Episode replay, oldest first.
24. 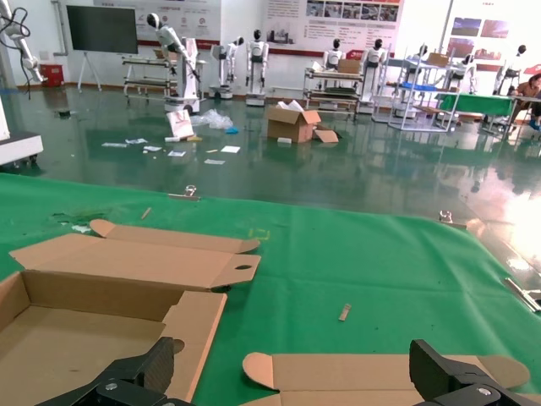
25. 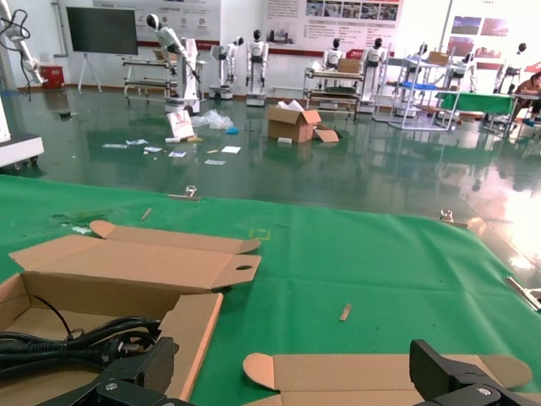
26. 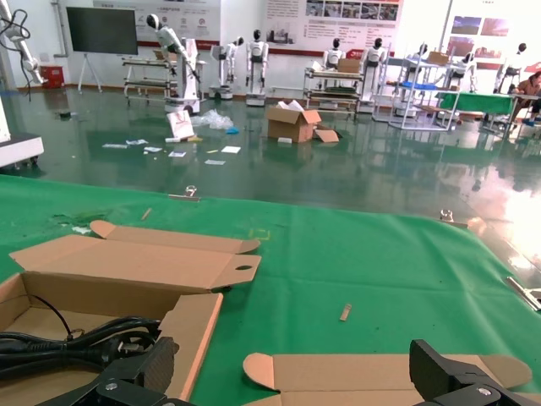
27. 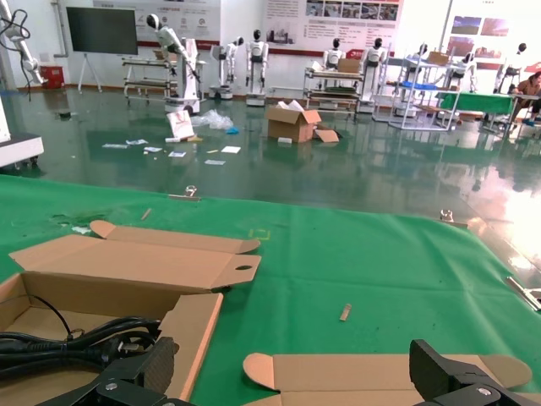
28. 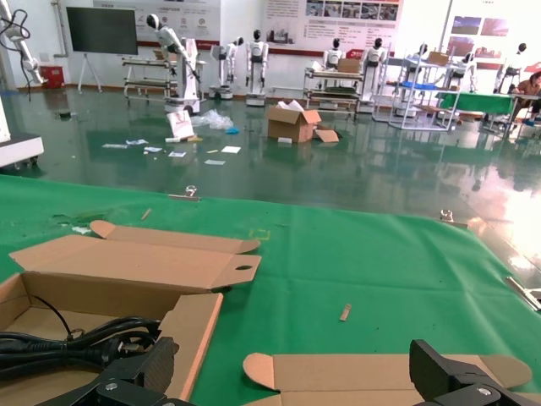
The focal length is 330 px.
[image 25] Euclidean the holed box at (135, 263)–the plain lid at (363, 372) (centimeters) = 32.5
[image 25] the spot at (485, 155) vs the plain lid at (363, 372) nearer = plain lid at (363, 372)
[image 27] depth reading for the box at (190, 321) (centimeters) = 34.5
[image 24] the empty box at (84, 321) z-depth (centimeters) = 40.2
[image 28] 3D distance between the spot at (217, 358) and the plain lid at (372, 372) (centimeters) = 16.9
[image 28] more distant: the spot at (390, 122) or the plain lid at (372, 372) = spot at (390, 122)
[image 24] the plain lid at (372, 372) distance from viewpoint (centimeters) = 35.8
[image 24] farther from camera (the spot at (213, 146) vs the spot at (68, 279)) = spot at (213, 146)
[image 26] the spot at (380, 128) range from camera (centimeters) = 490.6
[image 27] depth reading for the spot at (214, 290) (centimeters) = 41.5
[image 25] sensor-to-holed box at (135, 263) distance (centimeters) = 46.3
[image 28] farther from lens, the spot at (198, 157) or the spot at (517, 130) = spot at (517, 130)
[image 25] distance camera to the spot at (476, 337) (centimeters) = 41.6
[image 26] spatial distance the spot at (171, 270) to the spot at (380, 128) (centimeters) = 494.0
